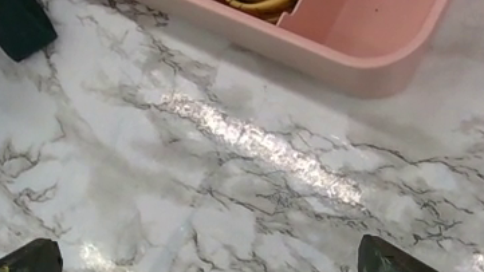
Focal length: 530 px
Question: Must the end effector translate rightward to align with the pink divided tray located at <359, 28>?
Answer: Yes

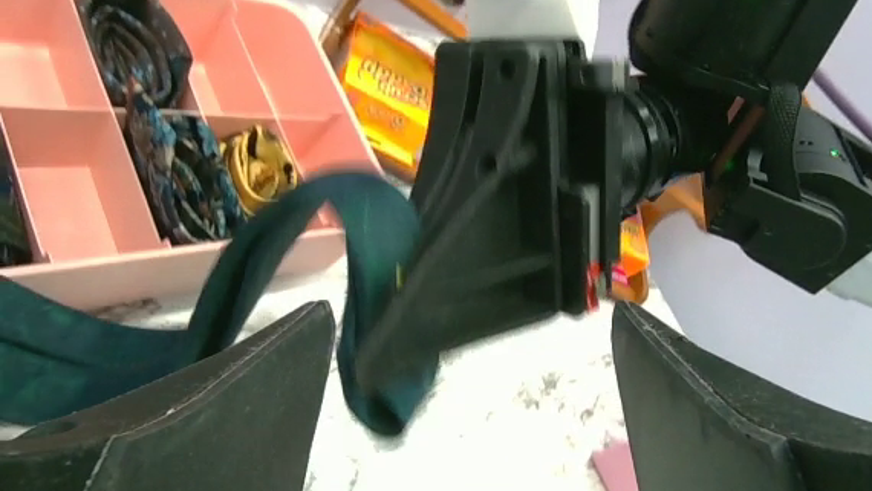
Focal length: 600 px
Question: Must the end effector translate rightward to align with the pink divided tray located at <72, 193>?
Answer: No

